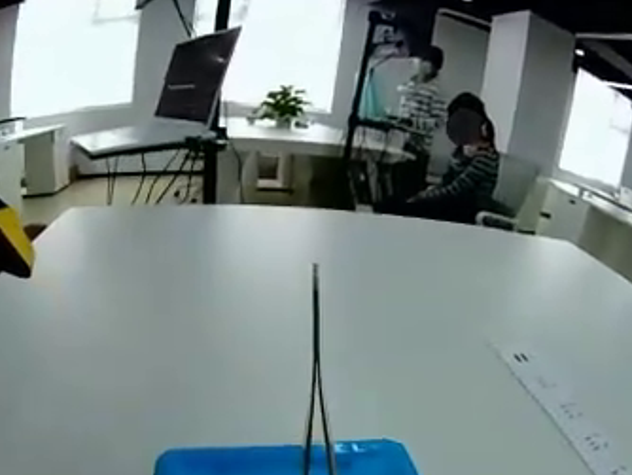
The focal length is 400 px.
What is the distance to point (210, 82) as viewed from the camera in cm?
79.9

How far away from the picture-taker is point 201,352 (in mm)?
312

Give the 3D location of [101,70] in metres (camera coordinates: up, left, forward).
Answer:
(2.017, 2.358, 3.792)

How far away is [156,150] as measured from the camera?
28.61 inches

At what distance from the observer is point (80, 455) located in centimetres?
19.0

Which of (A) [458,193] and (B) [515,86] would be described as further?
(B) [515,86]

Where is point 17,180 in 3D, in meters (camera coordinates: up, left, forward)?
(0.692, 2.670, 2.898)

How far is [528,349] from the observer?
37.8 centimetres

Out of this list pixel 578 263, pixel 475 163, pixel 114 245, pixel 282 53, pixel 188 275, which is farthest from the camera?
pixel 282 53

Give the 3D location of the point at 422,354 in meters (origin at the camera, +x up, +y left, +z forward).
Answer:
(-0.106, -0.099, 0.348)

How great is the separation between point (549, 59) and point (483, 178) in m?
2.83

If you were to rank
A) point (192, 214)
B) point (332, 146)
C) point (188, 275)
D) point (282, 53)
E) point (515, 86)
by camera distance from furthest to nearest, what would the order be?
point (282, 53) → point (515, 86) → point (332, 146) → point (192, 214) → point (188, 275)

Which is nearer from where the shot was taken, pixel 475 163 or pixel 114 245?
pixel 114 245

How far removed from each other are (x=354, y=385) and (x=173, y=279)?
9.70 inches

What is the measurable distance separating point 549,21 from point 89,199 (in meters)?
4.97

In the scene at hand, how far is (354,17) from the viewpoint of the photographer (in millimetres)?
4056

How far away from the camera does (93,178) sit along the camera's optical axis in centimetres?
422.2

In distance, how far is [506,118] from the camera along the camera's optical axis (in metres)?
3.74

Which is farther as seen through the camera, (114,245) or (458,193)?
(458,193)

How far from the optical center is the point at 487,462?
225 mm

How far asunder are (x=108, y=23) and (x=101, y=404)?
481.1 cm

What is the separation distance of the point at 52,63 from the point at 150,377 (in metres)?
4.93

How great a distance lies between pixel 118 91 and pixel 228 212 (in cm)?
416.4
